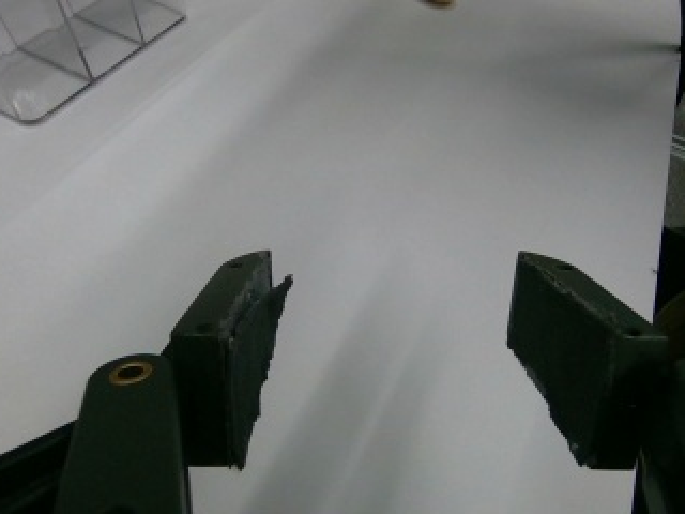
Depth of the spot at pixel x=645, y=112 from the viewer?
Estimated at 0.289 meters.

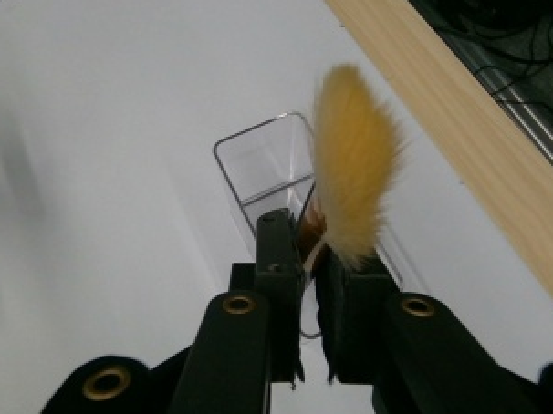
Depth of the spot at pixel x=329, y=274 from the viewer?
Estimated at 0.089 meters.

